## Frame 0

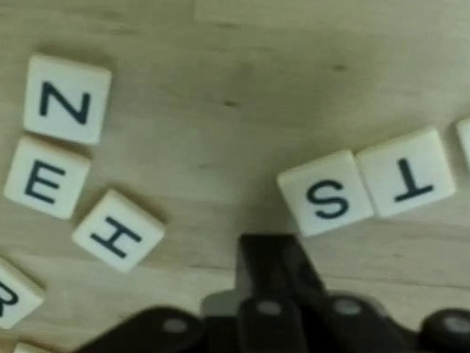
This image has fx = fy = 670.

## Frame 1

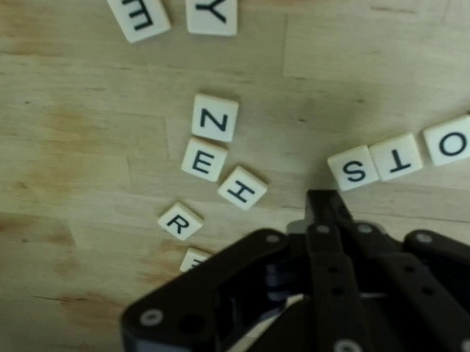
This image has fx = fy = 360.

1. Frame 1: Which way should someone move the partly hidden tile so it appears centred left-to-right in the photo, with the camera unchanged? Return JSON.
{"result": "left"}
